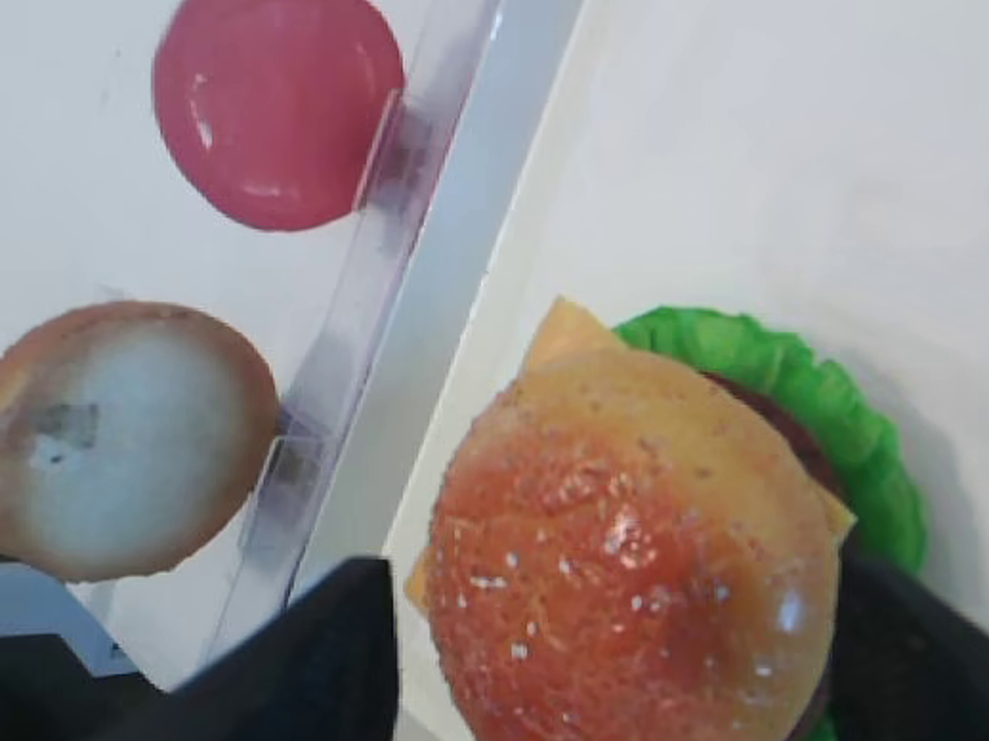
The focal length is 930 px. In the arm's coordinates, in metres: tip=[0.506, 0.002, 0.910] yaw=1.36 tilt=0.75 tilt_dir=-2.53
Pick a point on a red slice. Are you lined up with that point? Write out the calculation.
Red slice: pixel (273, 86)
Spot straight below the gripper: (628, 614)
Offset right in the picture: about -0.166 m
Offset up in the picture: about 0.142 m
Picture right, in the arm's axes = (cos(yaw), sin(yaw)) = (cos(1.36), sin(1.36)) = (0.209, 0.978)
Picture up, in the arm's axes = (-sin(yaw), cos(yaw)) = (-0.978, 0.209)
Move = offset right * picture right + offset up * picture up = -0.166 * (0.209, 0.978) + 0.142 * (-0.978, 0.209) = (-0.174, -0.133) m
Goal = tip + move = (0.506, 0.002) + (-0.174, -0.133) = (0.332, -0.131) m
Length of the move = sqrt((-0.174)^2 + (-0.133)^2) = 0.219 m
Lined up (within 0.02 m)? 0.219 >= 0.02, so no
